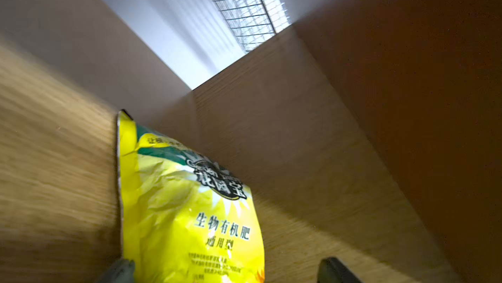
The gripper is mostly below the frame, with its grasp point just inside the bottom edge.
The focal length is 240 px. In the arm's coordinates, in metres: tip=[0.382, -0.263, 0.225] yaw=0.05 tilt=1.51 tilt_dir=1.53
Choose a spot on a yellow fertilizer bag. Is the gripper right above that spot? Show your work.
Yellow fertilizer bag: at (191, 232)
Going straight down, the gripper lands at: (213, 273)
Gap right in the image: about -0.015 m
Gap up in the image: about 0.010 m
Image right, in the arm's axes = (cos(yaw), sin(yaw)) = (cos(0.05), sin(0.05)) = (0.999, 0.050)
Image up, in the arm's axes = (-sin(yaw), cos(yaw)) = (-0.050, 0.999)
Move = gap right * image right + gap up * image up = -0.015 * (0.999, 0.050) + 0.010 * (-0.050, 0.999) = (-0.015, 0.009) m
New position = tip + move = (0.382, -0.263) + (-0.015, 0.009) = (0.367, -0.254) m
Length of the move = sqrt((-0.015)^2 + 0.009^2) = 0.017 m
Lined up (within 0.02 m)? 0.017 < 0.02, so yes
